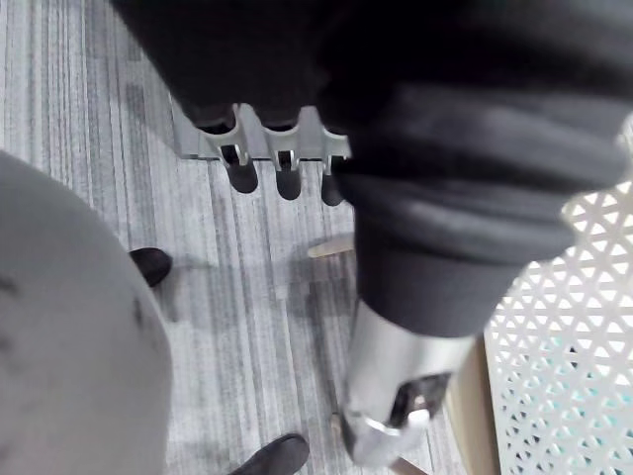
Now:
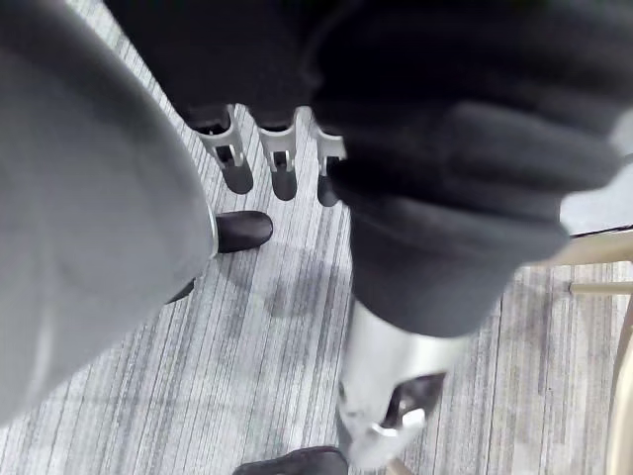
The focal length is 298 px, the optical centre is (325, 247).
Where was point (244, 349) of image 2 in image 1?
[179, 383]
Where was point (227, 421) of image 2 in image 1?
[183, 452]
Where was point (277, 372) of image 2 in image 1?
[218, 392]
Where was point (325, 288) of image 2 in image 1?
[242, 298]
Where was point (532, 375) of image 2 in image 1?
hidden
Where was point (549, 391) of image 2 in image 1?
hidden
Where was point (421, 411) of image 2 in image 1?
on the gripper
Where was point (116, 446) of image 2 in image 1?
out of view
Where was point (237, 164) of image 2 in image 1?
on the gripper
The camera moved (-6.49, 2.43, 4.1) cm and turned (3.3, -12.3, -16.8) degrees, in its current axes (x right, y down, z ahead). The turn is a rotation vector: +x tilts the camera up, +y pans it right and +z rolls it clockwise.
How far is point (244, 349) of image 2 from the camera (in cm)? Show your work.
Match in image 1: (179, 383)
Lens distortion: small
Corrected for the turn = (179, 383) rotated by (-3.3, 12.3, 16.8) degrees = (216, 354)
Disparity in x = 216 − 244 = -28 px
Pixels from centre = 216 − 325 = -109 px
Depth = (focal length × move right − pixels from centre × move ahead) / disparity = (298 × (-6.49) − (-109) × 4.1) / (-28) = (-1934.02 − (-446.9)) / (-28) = -1487.12 / (-28) = 53.1 cm
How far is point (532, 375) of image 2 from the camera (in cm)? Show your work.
Match in image 1: hidden, so can't triangulate
Estimated depth ≈ 60.7 cm
